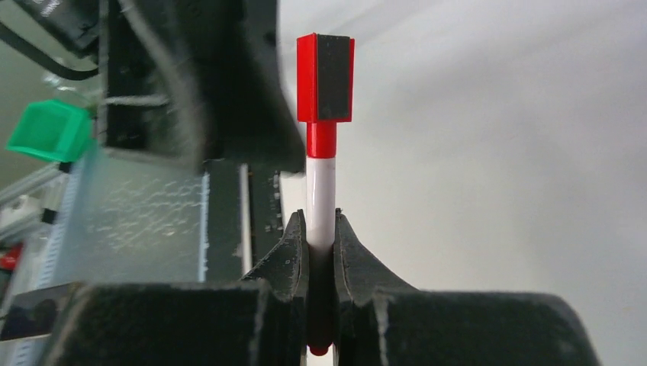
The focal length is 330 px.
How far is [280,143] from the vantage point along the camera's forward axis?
0.132 m

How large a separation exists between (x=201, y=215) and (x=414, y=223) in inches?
11.99

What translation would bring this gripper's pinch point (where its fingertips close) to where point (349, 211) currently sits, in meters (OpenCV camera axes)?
(0.028, 0.016, 0.236)

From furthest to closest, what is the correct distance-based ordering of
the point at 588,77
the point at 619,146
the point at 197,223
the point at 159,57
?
the point at 197,223, the point at 588,77, the point at 619,146, the point at 159,57

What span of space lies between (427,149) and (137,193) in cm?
48.6

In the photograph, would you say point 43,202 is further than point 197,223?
Yes

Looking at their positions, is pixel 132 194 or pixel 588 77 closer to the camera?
pixel 588 77

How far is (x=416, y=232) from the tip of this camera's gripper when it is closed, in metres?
0.218

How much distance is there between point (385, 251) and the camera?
34.7cm

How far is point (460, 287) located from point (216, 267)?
29.4 cm

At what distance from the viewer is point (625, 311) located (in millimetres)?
249

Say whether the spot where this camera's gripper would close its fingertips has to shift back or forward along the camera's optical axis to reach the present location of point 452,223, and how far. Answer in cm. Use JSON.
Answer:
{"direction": "forward", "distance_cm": 18.2}

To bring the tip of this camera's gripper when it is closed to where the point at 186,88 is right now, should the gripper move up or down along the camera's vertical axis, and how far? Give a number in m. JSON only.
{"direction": "up", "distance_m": 0.049}

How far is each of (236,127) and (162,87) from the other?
0.038m

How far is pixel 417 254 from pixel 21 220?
0.796 m

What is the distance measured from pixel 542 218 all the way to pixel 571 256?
3.9 cm

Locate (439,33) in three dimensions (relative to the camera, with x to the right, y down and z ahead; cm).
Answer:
(15.4, -20.5, 44.7)

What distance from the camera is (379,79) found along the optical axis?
1.493ft

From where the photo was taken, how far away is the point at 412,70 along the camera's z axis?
0.438 meters

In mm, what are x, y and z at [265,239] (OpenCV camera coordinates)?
(-76, 72, 416)

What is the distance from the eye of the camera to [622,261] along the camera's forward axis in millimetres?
263

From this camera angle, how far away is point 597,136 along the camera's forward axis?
1.016 ft

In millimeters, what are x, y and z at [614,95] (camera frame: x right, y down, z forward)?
(283, -86, 319)

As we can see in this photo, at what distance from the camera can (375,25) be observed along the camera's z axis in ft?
1.659

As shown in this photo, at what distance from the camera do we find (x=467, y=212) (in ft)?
1.082

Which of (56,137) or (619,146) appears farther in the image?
(56,137)

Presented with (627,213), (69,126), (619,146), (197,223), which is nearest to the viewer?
(627,213)
